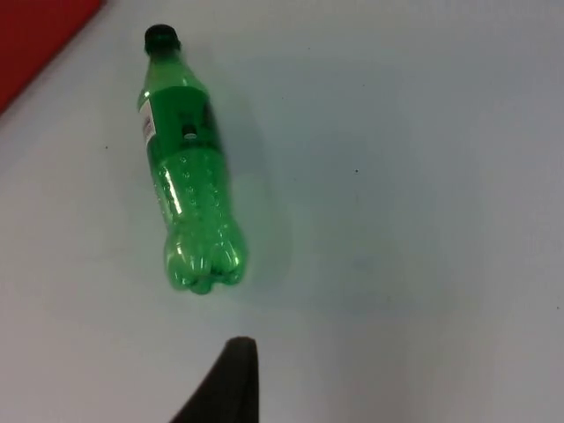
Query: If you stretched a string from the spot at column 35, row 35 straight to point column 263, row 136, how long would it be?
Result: 9.8 inches or so.
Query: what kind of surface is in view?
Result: a plain, pale grey-white surface
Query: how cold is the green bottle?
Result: Can't tell its temperature from a photo.
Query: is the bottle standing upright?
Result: no, it's on its side
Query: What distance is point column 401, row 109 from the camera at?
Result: 18.8 inches, roughly.
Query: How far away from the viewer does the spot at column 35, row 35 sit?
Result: Roughly 20.5 inches from the viewpoint.
